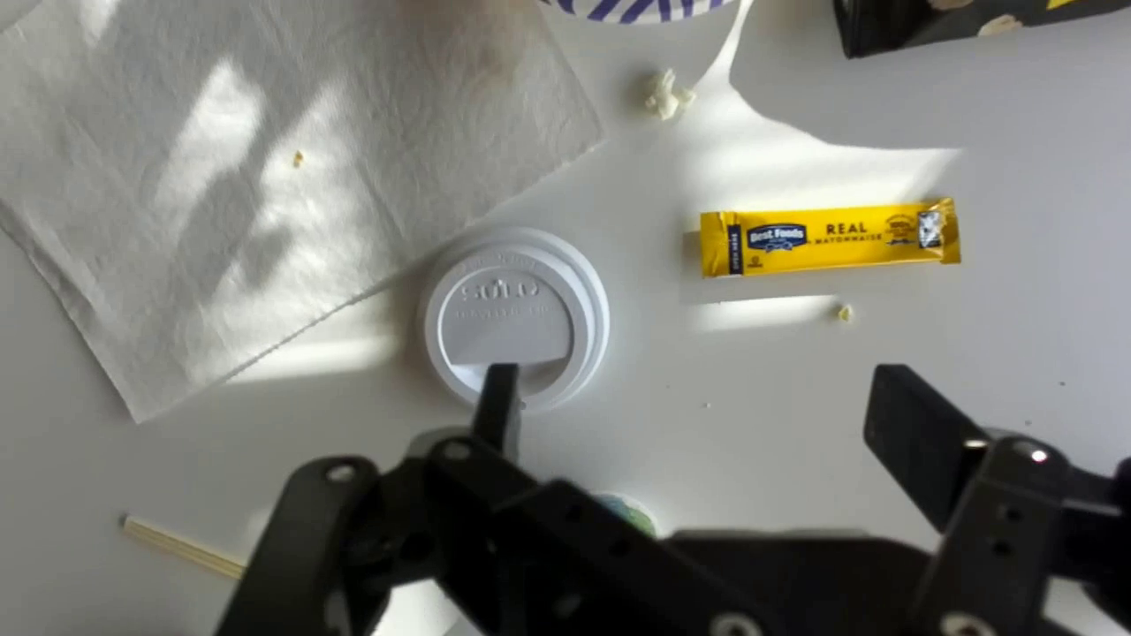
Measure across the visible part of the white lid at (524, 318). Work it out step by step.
Actual size ~ 8.5 cm
Edges: (422, 304), (608, 330)
Size in pixels = sqrt((608 - 422)**2 + (330 - 304)**2) = 188 px
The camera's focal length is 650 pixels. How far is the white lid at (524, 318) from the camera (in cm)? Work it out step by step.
Distance from the camera = focal length * actual size / size in pixels = 650 * 8.5 / 188 = 29.4 cm
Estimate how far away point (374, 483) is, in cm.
10.7
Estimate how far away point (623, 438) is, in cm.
32.0
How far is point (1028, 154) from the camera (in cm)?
27.2
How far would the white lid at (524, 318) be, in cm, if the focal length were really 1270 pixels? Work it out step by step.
Distance from the camera = focal length * actual size / size in pixels = 1270 * 8.5 / 188 = 57.4 cm
